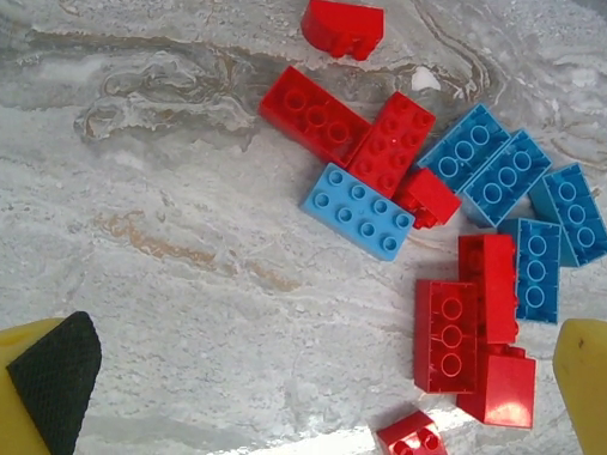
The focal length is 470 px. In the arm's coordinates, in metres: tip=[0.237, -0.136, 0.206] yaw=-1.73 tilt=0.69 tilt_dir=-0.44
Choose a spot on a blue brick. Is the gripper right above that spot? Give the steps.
Blue brick: pixel (339, 200)
Where the gripper would land: (250, 294)
Gap right in the picture ≈ 0.050 m
Gap up in the picture ≈ 0.055 m
Picture right, in the arm's axes = (cos(yaw), sin(yaw)) = (cos(-1.73), sin(-1.73)) = (-0.159, -0.987)
Picture up, in the arm's axes = (-sin(yaw), cos(yaw)) = (0.987, -0.159)
Move = gap right × picture right + gap up × picture up = 0.050 × (-0.159, -0.987) + 0.055 × (0.987, -0.159) = (0.046, -0.058) m
Target = tip + move = (0.237, -0.136) + (0.046, -0.058) = (0.283, -0.194) m
Length of the move = √(0.046² + (-0.058)²) = 0.074 m
Lined up (within 0.02 m)? 0.074 ≥ 0.02, so no
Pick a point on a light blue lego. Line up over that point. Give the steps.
Light blue lego: pixel (563, 200)
Where the gripper would land: (250, 294)
Gap right in the picture ≈ 0.202 m
Gap up in the picture ≈ 0.058 m
Picture right, in the arm's axes = (cos(yaw), sin(yaw)) = (cos(-1.73), sin(-1.73)) = (-0.159, -0.987)
Picture up, in the arm's axes = (-sin(yaw), cos(yaw)) = (0.987, -0.159)
Move = gap right × picture right + gap up × picture up = 0.202 × (-0.159, -0.987) + 0.058 × (0.987, -0.159) = (0.025, -0.209) m
Target = tip + move = (0.237, -0.136) + (0.025, -0.209) = (0.262, -0.345) m
Length of the move = √(0.025² + (-0.209)²) = 0.210 m
Already lined up (within 0.02 m)? 0.210 ≥ 0.02, so no
